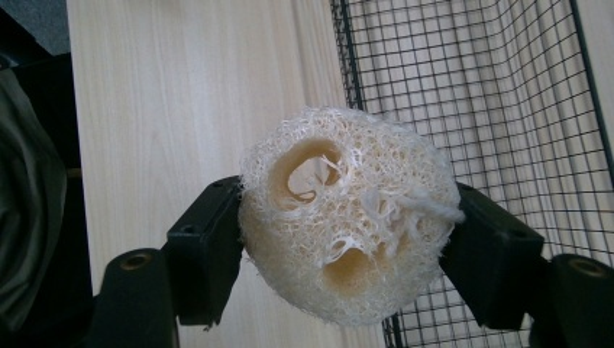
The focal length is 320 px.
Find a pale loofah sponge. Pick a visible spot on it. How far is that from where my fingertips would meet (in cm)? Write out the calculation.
Where the fingertips would meet: at (331, 192), depth ~ 11.2 cm
Pale loofah sponge: at (351, 213), depth ~ 8.0 cm
Forward = object depth - fingertip depth = 8.0 - 11.2 = -3.2 cm
Right of the fingertips ~ 0.2 cm
Down from the fingertips ~ 0.4 cm
Distance = sqrt(forward**2 + right**2 + down**2) = sqrt((-3.2)**2 + 0.2**2 + 0.4**2) = 3.2 cm
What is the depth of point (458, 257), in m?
0.083
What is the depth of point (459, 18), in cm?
28.0
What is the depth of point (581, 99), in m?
0.267
